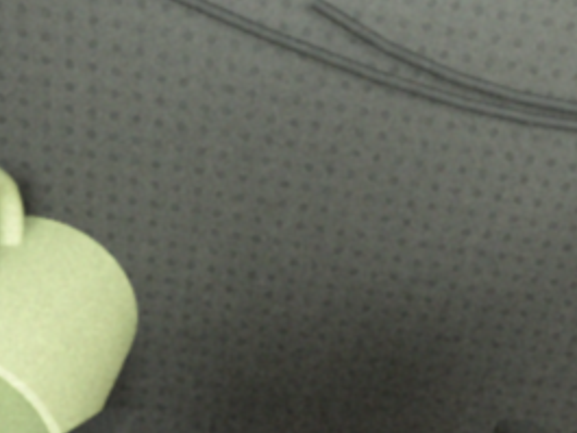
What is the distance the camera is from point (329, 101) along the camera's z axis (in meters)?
0.262

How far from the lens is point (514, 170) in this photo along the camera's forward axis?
26.9 centimetres

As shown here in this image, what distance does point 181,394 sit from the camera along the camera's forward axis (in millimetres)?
318

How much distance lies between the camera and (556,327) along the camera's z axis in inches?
11.59

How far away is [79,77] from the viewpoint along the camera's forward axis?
265 millimetres

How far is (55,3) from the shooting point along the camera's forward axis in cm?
25.5

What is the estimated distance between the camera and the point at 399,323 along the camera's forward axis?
298 millimetres

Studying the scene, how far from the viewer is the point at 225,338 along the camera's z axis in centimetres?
30.5

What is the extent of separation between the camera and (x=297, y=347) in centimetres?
30.5
